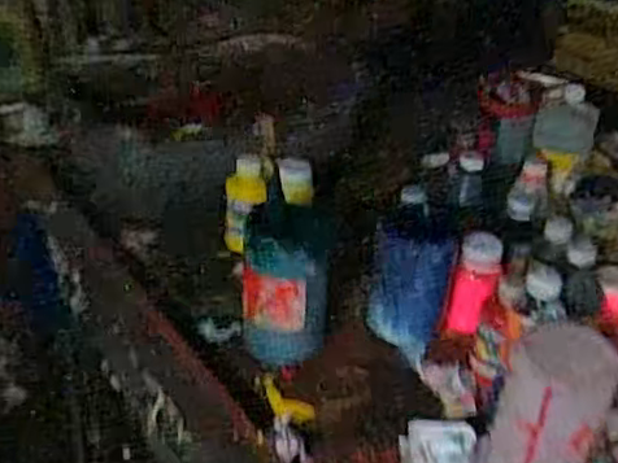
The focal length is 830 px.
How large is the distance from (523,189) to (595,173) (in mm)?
94

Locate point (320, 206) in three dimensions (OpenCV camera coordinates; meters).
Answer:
(0.014, -0.028, 1.000)

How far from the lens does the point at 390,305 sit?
95.4 cm

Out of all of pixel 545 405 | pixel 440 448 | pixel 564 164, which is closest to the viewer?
pixel 545 405

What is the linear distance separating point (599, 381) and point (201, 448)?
1.238ft

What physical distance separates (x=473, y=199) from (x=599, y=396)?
41.9 centimetres

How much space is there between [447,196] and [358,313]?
228 mm

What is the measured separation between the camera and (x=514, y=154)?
45.59 inches

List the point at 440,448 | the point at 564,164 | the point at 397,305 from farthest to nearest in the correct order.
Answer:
the point at 564,164 > the point at 397,305 > the point at 440,448

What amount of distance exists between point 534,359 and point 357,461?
220 mm

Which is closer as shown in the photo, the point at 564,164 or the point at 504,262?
the point at 504,262

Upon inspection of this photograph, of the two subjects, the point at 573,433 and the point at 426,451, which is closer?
the point at 573,433

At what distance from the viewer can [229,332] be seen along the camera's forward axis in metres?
0.98

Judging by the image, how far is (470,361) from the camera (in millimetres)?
918

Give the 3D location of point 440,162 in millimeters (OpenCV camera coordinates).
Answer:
(184, -94, 1165)

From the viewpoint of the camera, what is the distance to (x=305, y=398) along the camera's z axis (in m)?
0.89

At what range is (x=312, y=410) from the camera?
87.4cm

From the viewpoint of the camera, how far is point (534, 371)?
0.70 metres

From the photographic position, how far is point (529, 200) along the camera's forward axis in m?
1.07

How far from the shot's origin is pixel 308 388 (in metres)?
0.90

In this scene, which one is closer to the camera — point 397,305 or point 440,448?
point 440,448

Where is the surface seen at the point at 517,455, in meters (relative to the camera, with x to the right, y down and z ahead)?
(0.188, 0.202, 0.730)

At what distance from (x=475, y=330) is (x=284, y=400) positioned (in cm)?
23.2
